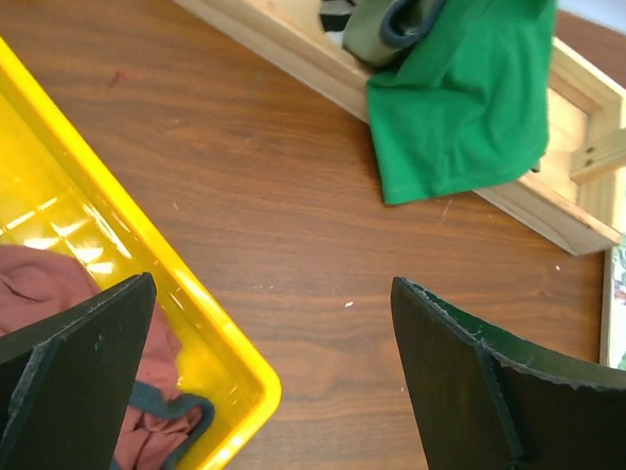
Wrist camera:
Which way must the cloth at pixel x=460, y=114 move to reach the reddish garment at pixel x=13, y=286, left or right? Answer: left
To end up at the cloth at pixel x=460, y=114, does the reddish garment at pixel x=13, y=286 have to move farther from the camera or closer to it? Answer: farther
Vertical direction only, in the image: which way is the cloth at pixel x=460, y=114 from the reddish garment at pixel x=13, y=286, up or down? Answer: up
